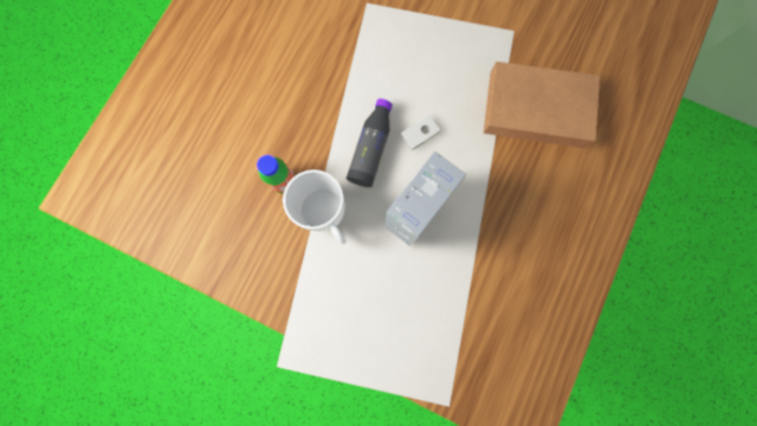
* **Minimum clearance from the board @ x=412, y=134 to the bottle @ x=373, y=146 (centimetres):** 2cm
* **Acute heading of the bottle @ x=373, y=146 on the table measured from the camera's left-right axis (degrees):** 73°
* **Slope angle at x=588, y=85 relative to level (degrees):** 0°
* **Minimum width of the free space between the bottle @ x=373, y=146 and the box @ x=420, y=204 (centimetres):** 6cm
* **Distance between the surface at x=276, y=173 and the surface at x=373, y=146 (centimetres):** 17cm
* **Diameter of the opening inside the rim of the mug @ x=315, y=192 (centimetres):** 9cm
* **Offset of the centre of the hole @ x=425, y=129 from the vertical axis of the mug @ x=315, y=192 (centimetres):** 23cm
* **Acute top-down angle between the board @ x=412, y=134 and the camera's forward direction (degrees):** 58°
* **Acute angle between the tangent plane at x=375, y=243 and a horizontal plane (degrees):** 0°
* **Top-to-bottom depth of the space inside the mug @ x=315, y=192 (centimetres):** 9cm
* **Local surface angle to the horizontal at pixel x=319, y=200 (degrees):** 0°
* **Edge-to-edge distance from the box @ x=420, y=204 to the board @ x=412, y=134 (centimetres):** 6cm
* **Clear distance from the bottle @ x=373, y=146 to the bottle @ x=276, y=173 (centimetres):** 9cm
